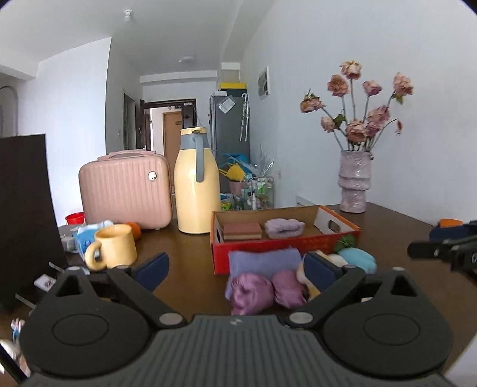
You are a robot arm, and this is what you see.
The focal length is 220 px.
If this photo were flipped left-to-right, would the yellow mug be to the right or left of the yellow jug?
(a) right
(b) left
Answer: (a) right
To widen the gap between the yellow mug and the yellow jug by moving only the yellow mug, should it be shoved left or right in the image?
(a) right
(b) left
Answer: (b) left
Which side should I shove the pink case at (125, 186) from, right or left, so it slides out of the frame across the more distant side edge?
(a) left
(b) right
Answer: (a) left
